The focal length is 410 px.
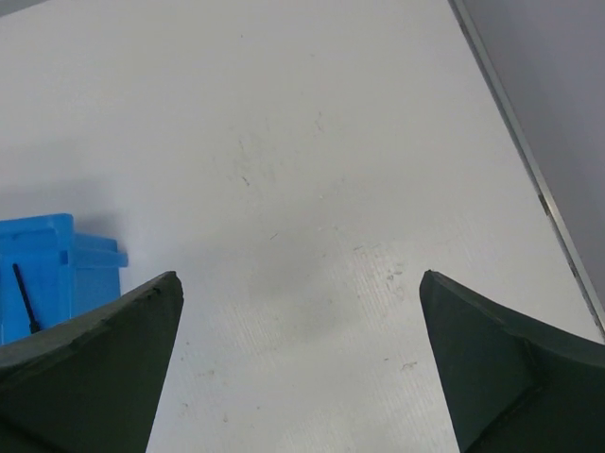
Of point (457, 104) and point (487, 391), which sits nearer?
point (487, 391)

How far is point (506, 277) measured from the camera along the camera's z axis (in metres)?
0.427

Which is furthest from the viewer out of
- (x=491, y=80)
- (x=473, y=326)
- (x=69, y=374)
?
(x=491, y=80)

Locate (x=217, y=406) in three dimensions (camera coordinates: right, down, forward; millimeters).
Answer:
(-87, 186, 418)

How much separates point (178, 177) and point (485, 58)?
0.364m

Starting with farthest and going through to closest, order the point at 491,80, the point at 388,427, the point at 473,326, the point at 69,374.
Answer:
the point at 491,80, the point at 388,427, the point at 473,326, the point at 69,374

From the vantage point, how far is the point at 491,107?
0.449 meters

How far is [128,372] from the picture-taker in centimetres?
10.4

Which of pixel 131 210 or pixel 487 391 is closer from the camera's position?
pixel 487 391

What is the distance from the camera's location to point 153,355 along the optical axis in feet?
0.398

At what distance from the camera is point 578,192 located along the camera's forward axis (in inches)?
15.65

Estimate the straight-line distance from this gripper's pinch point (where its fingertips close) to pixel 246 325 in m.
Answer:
0.296

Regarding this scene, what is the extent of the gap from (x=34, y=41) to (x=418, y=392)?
57.8cm

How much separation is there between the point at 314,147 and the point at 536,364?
0.389m

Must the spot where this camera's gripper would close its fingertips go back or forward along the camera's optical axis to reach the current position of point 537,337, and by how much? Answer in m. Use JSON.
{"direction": "back", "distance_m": 0.065}

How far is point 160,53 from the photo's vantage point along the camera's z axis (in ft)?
1.519

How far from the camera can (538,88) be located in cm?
39.7

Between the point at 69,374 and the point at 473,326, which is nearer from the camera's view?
the point at 69,374

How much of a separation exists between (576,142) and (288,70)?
0.299 metres

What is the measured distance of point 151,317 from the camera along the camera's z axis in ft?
0.391

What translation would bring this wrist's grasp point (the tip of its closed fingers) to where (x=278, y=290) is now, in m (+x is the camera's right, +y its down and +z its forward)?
(-0.025, 0.048, 0.281)

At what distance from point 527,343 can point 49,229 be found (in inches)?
14.04

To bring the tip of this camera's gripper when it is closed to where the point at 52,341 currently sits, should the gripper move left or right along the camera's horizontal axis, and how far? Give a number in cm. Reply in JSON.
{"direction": "left", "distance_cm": 5.2}

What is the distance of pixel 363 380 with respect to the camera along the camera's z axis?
1.370ft

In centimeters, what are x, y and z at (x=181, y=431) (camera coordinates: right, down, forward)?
(-12.4, 21.1, 41.6)

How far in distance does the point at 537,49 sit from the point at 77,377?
1.470 ft

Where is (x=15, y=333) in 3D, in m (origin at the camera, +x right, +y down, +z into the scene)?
(-0.302, 0.113, 0.428)
